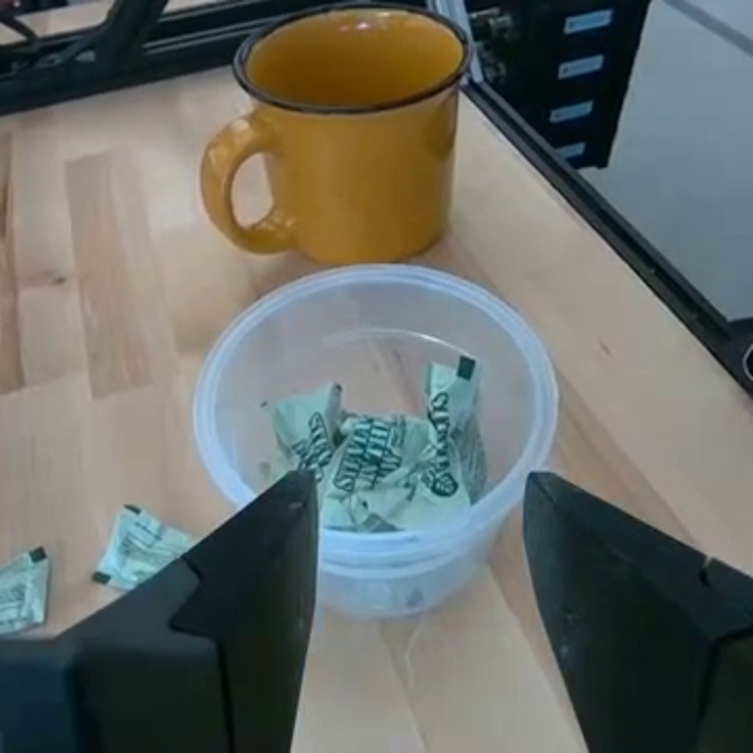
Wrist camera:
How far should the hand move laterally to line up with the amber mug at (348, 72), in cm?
Left by 1.8 cm.
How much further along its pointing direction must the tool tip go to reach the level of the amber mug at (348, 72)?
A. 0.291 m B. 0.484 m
A
